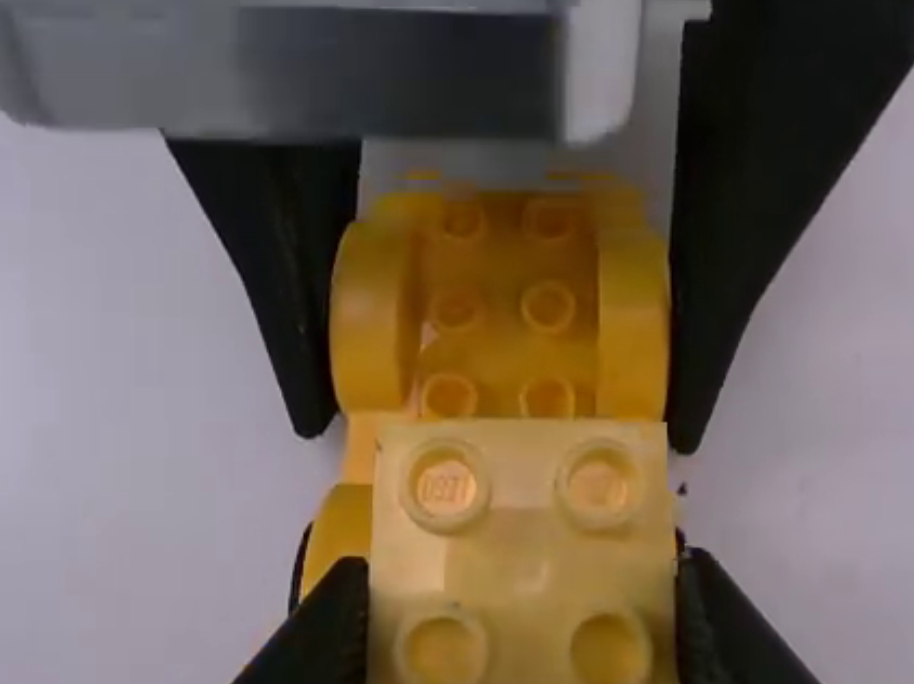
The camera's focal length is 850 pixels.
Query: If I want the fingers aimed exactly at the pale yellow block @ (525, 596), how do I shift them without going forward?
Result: 0.1 cm to the right and 0.4 cm up, roughly.
